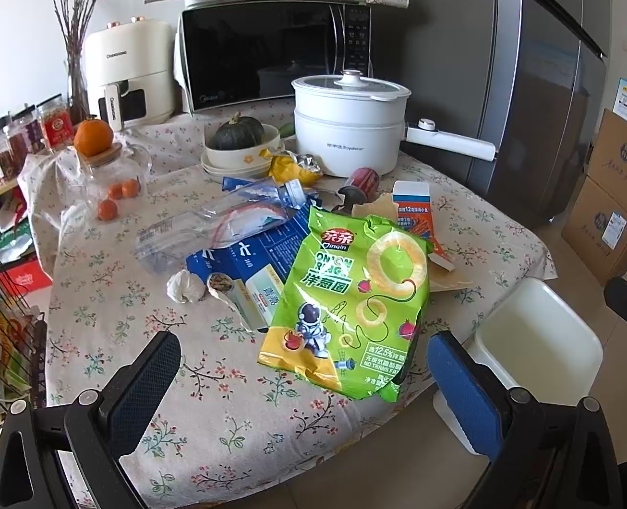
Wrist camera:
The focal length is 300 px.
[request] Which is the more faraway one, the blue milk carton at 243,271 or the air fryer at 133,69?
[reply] the air fryer
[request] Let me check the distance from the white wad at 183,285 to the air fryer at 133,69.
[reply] roughly 22.8 inches
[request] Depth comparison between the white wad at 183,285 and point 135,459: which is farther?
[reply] the white wad at 183,285
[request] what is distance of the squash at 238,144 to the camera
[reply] roughly 20.3 inches
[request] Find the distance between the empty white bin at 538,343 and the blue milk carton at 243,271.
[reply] roughly 22.4 inches
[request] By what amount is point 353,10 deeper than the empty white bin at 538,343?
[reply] roughly 3.3 inches
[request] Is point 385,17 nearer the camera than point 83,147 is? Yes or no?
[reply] no
